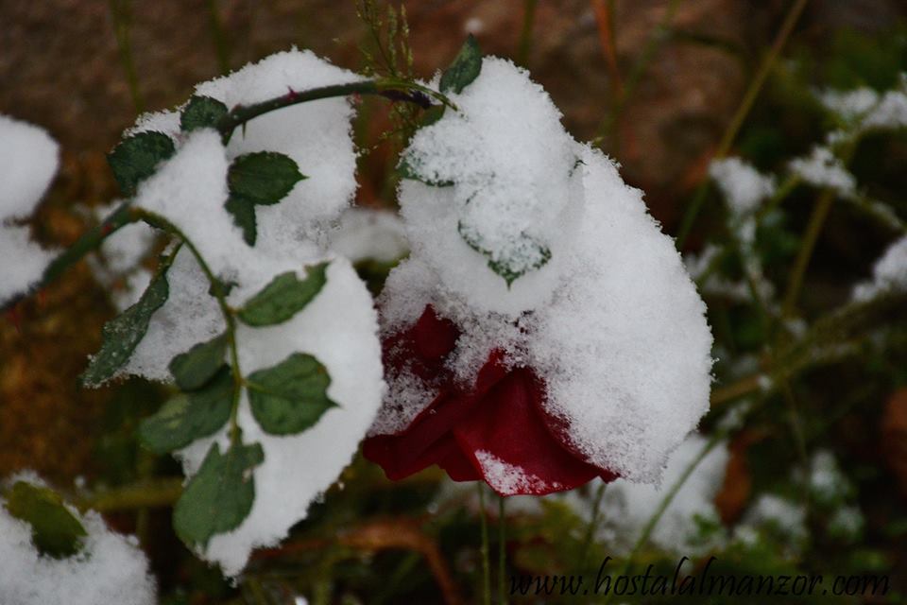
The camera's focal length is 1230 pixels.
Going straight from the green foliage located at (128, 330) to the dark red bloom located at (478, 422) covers 11.0cm.
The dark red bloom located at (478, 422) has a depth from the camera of 37.3cm.
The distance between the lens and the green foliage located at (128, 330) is 37.1cm.
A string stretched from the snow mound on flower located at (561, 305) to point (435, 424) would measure 5.4cm.
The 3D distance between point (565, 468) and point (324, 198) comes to 11.2cm.
